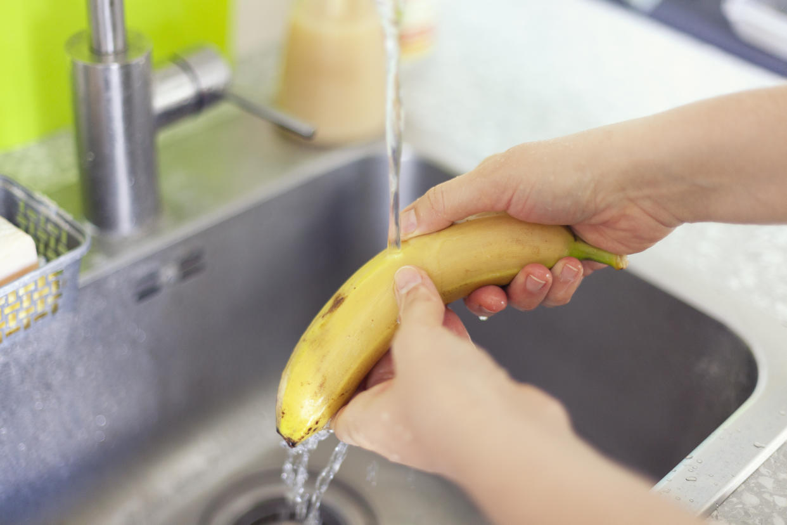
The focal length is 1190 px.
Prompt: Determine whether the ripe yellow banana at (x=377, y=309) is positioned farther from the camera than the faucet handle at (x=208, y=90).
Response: No.

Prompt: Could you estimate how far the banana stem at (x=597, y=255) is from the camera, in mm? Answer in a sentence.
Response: Measured from the camera, the banana stem at (x=597, y=255) is 574 mm away.

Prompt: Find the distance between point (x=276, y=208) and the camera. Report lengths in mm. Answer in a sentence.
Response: From the viewpoint of this photo, point (x=276, y=208) is 670 mm away.

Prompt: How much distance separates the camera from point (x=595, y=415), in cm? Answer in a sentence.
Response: The depth of point (x=595, y=415) is 67.9 cm.

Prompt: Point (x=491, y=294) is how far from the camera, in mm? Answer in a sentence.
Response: Point (x=491, y=294) sits 574 mm from the camera.

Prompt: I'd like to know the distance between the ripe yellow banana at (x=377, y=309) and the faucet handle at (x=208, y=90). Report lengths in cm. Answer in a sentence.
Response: The direct distance between the ripe yellow banana at (x=377, y=309) and the faucet handle at (x=208, y=90) works out to 19.6 cm.

